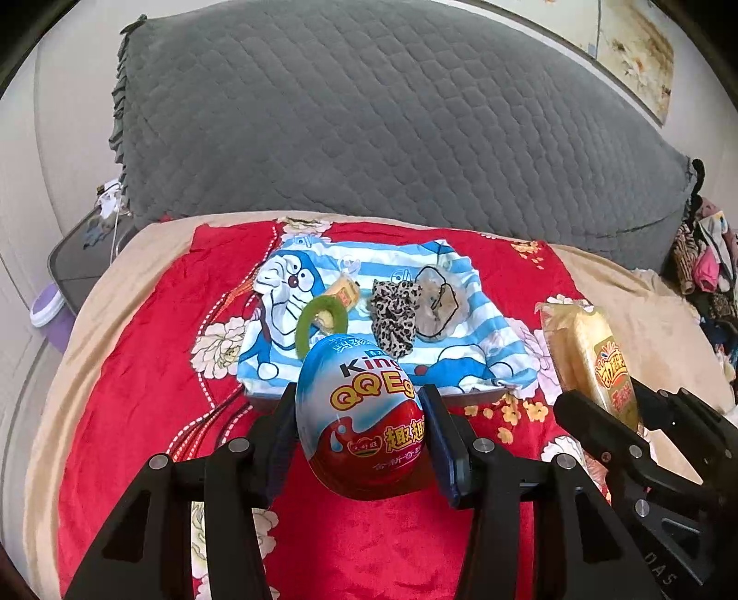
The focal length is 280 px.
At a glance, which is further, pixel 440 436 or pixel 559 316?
pixel 559 316

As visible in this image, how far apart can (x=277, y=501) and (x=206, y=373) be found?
0.171 metres

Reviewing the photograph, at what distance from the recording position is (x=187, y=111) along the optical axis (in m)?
0.423

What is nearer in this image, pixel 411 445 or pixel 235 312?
pixel 411 445

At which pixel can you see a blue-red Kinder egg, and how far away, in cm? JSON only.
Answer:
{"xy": [362, 416], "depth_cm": 8.9}

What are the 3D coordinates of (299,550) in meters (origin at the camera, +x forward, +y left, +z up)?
(0.197, 0.062, -0.222)

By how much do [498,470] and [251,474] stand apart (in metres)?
0.070

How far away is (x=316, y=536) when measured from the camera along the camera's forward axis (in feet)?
0.689

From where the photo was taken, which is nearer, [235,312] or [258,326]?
[258,326]

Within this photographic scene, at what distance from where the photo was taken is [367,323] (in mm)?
395

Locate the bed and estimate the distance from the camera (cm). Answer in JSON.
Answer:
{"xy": [139, 369], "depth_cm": 28.5}

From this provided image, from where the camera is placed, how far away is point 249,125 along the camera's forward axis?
18.84 inches

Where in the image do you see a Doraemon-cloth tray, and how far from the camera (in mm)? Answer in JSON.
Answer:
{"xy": [461, 365], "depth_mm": 349}

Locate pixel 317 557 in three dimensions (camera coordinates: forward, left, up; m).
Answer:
(0.193, 0.044, -0.227)

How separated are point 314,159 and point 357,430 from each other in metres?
0.608

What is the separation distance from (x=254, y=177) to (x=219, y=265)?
254 mm

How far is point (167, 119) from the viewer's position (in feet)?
1.380

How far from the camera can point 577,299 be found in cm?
44.6

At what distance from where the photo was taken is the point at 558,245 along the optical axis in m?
0.687

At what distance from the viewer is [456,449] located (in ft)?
0.252
